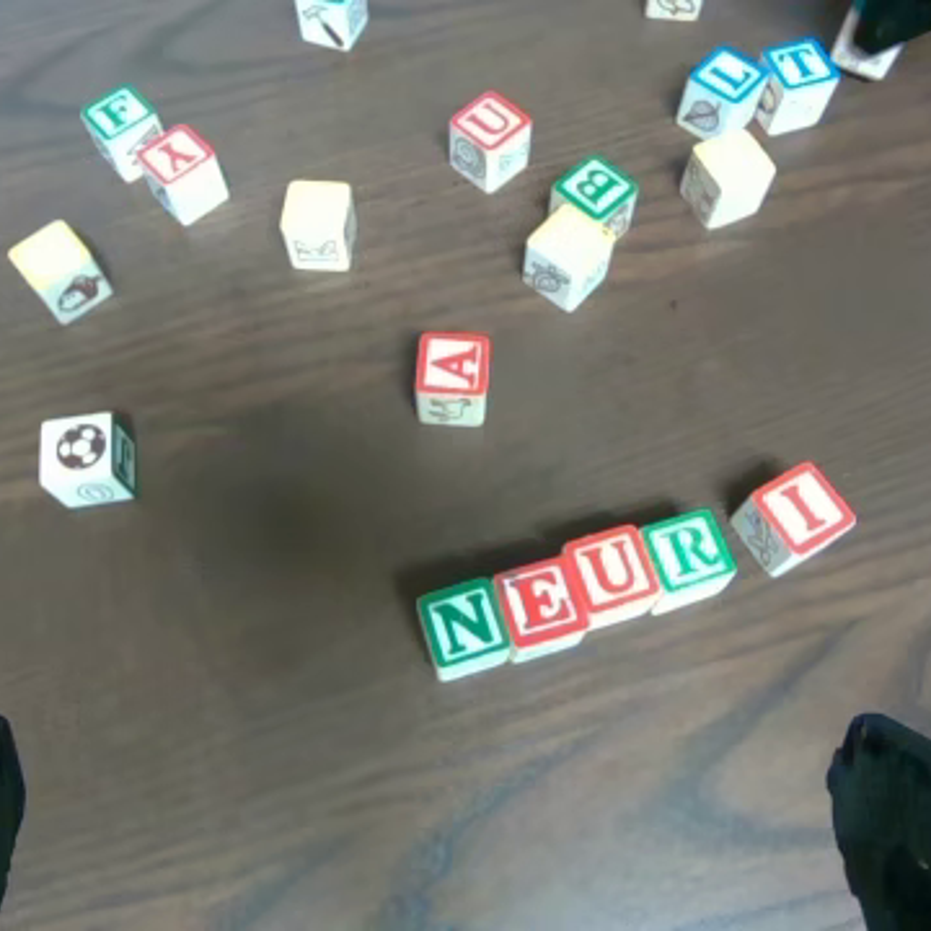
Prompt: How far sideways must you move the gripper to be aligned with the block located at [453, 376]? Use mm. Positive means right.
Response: +15

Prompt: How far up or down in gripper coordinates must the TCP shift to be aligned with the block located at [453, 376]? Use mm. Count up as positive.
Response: -50

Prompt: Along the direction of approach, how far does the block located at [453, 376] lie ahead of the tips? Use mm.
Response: 266

